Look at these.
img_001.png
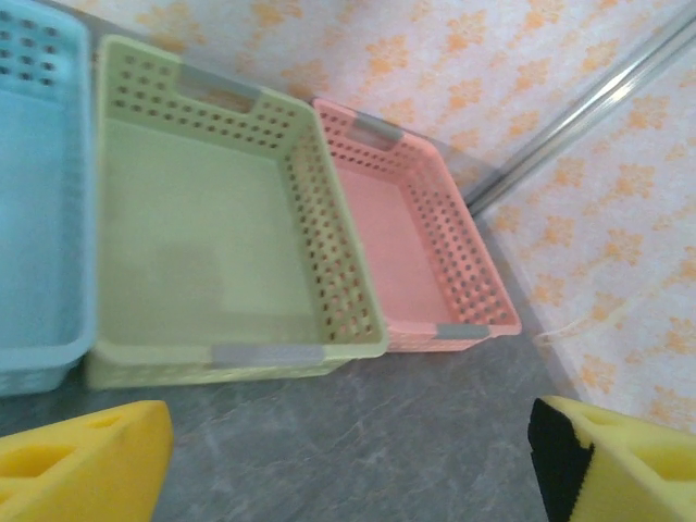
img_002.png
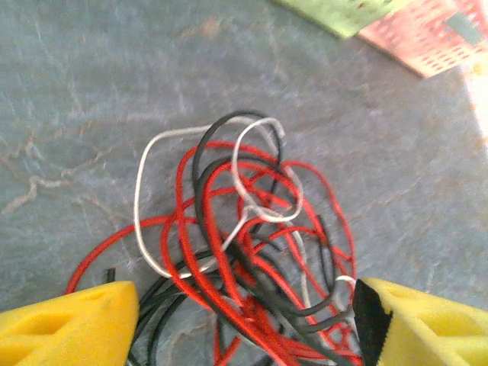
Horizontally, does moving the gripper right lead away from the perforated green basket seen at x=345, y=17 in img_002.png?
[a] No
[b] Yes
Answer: a
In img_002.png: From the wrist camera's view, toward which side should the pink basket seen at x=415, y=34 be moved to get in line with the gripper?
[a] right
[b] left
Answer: b
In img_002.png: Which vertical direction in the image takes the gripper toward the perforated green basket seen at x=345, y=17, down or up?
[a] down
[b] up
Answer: b
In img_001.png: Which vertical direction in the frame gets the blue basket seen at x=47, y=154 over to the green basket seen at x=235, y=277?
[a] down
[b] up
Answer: a
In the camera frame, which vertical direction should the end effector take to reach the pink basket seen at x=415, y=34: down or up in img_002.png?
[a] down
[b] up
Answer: b
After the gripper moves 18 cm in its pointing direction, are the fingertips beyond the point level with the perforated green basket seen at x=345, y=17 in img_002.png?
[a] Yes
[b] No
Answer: b
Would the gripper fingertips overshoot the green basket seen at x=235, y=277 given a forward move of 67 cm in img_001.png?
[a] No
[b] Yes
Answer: b
